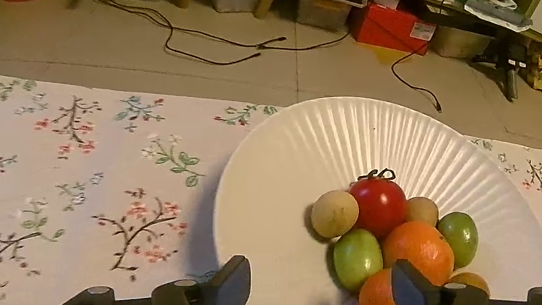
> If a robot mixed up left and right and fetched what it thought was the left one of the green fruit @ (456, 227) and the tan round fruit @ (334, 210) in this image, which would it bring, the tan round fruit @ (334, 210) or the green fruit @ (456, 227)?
The green fruit
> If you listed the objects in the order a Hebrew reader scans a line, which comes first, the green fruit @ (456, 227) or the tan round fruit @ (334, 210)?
The green fruit
